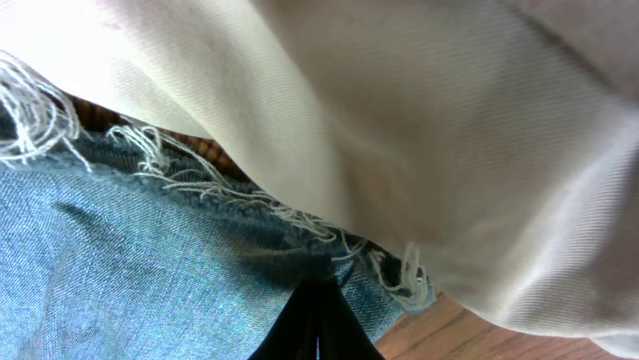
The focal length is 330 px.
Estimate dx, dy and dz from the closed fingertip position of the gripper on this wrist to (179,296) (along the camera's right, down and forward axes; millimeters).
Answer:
(-43, 2, 5)

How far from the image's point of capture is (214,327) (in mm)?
107

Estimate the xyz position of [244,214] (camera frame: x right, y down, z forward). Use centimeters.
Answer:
(-1.9, 1.0, 8.6)

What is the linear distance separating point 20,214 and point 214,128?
0.222 ft

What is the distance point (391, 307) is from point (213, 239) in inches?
2.19

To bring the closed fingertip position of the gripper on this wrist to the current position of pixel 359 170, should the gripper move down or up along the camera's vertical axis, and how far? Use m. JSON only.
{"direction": "up", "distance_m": 0.037}

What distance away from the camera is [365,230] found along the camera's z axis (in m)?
0.07

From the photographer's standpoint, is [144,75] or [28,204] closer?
[144,75]

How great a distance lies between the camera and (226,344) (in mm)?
112

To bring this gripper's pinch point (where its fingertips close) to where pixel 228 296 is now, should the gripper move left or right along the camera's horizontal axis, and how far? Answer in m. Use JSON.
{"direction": "left", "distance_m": 0.027}

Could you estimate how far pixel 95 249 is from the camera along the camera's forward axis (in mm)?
91

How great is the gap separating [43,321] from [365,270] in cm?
11.3

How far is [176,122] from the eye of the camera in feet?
0.23

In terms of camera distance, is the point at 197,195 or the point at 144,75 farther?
the point at 197,195

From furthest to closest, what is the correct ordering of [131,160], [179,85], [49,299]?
1. [49,299]
2. [131,160]
3. [179,85]

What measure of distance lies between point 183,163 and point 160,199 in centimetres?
1.3

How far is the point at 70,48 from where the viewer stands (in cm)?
6.3

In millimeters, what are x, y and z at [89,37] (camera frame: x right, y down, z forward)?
(-43, -27, 61)

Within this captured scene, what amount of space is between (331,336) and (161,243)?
0.185ft

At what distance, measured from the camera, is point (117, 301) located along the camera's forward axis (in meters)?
0.10

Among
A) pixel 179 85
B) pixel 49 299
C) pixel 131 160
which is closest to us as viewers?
pixel 179 85

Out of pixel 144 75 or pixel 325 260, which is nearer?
pixel 144 75

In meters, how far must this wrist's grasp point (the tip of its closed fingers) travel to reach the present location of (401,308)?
0.03

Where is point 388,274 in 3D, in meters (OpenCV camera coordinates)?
(0.020, 0.026, 0.089)

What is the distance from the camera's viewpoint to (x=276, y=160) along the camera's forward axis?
69mm

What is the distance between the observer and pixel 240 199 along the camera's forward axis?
3.30 inches
